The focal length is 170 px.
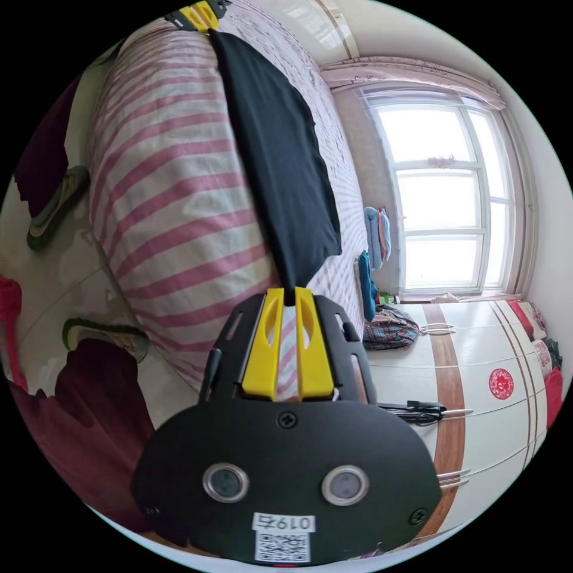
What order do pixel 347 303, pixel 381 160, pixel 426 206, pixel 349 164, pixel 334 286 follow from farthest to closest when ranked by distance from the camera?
1. pixel 426 206
2. pixel 381 160
3. pixel 349 164
4. pixel 347 303
5. pixel 334 286

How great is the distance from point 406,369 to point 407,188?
2.77 meters

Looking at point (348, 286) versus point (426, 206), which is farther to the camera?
point (426, 206)

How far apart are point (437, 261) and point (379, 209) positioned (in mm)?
1577

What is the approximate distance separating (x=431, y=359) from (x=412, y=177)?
2.81 m

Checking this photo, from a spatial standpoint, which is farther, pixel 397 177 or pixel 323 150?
pixel 397 177

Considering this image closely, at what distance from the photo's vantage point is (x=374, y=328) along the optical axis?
2.10 meters

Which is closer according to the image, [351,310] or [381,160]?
[351,310]

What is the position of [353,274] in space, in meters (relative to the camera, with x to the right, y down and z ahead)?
(0.403, -0.120, 1.027)

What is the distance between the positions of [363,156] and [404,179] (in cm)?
82.7

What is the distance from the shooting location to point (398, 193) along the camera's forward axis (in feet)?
6.92

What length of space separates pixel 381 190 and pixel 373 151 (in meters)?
0.64

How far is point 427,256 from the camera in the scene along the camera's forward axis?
245.2 cm

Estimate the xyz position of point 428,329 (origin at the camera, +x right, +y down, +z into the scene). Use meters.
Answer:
(1.974, 0.522, 1.892)

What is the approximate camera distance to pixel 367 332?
2078 millimetres

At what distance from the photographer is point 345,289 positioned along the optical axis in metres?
0.82

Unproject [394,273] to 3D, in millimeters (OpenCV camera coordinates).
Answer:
(1897, -360, 2694)

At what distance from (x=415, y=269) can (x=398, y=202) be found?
1.27m

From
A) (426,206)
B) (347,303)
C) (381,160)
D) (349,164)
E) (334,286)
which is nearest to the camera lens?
(334,286)

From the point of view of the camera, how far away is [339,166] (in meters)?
1.02

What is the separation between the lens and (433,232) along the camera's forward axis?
222.8cm

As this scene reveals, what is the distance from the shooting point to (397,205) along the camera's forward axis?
7.194 ft

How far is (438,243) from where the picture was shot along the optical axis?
2.27 meters
